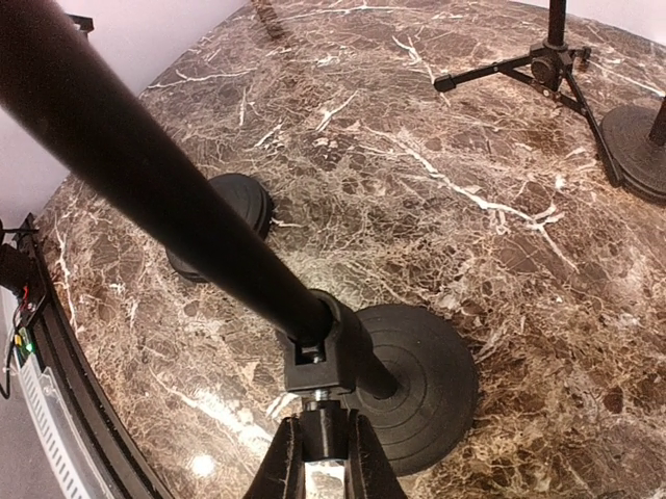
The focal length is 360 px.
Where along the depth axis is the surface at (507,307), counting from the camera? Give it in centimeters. 21.3 cm
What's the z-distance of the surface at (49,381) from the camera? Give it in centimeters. 31.4 cm
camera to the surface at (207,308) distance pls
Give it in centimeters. 29.2 cm
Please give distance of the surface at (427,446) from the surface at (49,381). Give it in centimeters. 40.7 cm
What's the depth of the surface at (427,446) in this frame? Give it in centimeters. 17.3 cm
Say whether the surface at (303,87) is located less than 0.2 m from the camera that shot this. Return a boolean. false
